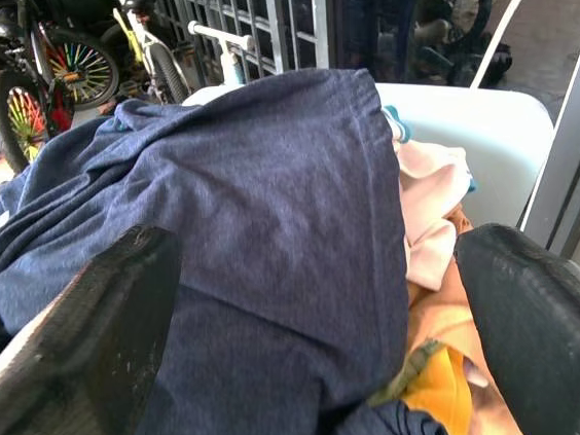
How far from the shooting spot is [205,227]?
207 millimetres

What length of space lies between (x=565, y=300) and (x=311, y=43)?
115.4 cm

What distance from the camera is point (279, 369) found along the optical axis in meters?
0.18

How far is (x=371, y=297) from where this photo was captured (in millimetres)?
204

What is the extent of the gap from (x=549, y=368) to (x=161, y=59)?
1.45m

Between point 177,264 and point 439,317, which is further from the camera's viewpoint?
point 439,317

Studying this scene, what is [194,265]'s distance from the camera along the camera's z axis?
195mm

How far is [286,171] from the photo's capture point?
0.23 m

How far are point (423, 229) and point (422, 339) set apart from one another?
0.07m

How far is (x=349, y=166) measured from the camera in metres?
0.23

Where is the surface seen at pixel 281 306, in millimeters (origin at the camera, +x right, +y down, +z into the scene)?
(-4, 40, 190)

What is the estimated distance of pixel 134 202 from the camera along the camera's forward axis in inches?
8.53

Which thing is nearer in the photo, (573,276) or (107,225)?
(573,276)

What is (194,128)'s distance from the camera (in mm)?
251

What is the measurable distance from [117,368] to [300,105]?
0.21 m

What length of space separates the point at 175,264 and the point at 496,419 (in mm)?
179

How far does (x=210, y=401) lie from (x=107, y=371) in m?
0.12

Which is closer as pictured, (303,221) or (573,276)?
(573,276)

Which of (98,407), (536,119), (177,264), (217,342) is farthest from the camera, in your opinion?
(536,119)

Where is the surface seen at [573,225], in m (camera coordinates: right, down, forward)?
(0.495, 0.014, 0.724)

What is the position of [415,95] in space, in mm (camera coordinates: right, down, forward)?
(118, -115, 390)

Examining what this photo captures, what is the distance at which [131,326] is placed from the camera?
0.07 metres

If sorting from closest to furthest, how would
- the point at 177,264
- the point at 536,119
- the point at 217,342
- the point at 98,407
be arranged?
the point at 98,407
the point at 177,264
the point at 217,342
the point at 536,119
